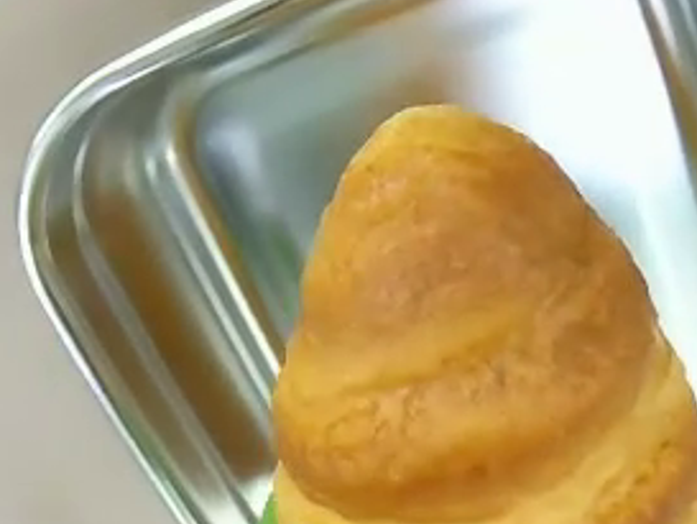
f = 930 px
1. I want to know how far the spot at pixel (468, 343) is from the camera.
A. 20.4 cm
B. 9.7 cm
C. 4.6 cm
B.
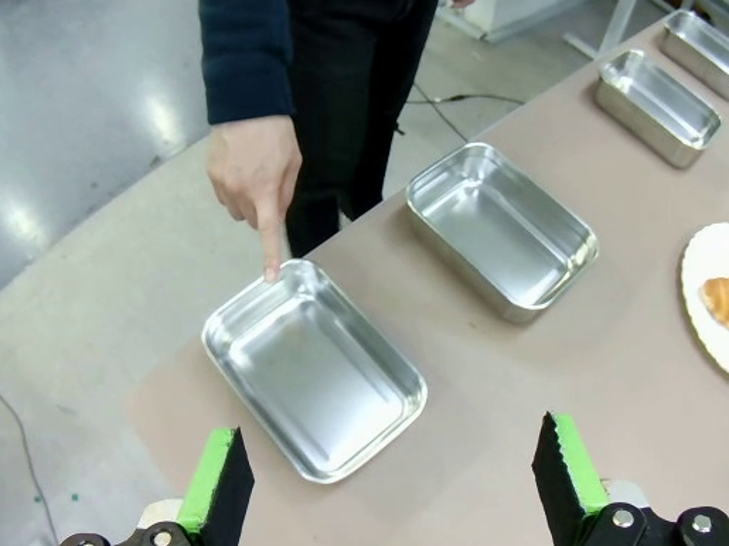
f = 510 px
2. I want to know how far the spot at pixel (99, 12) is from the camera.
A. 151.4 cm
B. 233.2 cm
B.
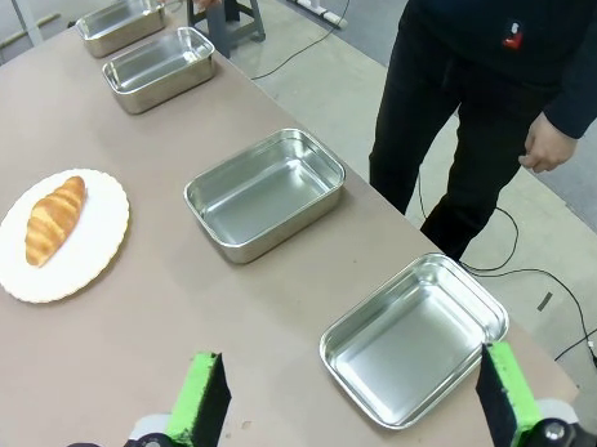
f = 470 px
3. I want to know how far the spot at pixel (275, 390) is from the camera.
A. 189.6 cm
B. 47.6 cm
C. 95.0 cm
B.
